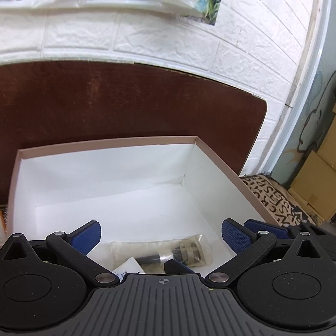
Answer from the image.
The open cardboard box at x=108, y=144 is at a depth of 28 centimeters.
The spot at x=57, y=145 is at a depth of 23 centimeters.
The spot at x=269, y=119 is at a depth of 57 centimeters.
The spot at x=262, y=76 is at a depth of 43 centimeters.
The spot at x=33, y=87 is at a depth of 18 centimeters.
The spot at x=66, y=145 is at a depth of 24 centimeters.
